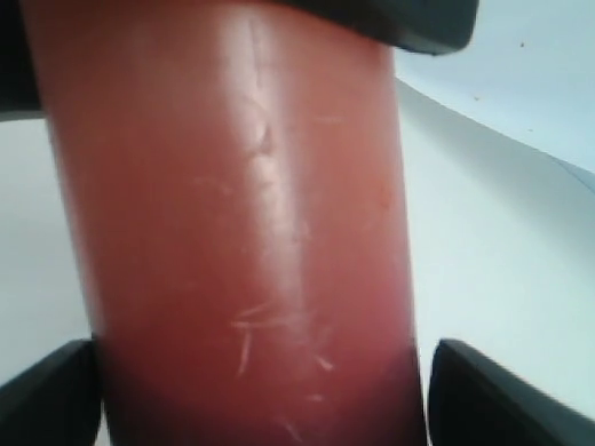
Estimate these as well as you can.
Say whether the bottle is less than 70 mm from the pincer tips. Write 1 for yes and 0 for no. -> 1
